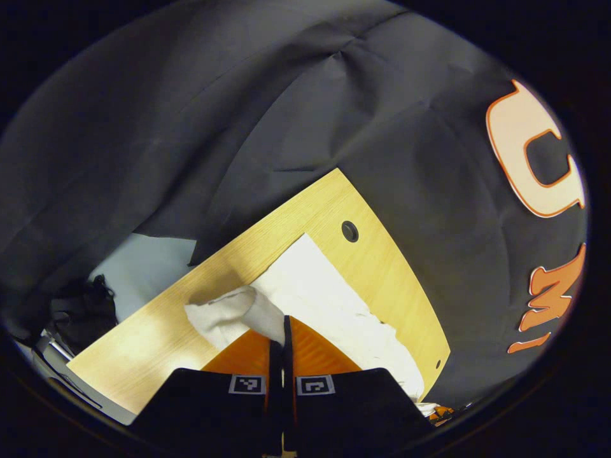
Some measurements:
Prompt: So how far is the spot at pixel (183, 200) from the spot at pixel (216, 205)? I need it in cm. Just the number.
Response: 12.3

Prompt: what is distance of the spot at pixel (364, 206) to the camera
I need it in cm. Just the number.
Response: 53.6

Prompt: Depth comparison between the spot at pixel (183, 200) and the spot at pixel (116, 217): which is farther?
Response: spot at pixel (183, 200)

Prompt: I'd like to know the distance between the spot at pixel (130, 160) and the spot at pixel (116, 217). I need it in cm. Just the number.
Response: 24.5

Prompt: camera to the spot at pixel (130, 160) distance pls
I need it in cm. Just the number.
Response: 26.0

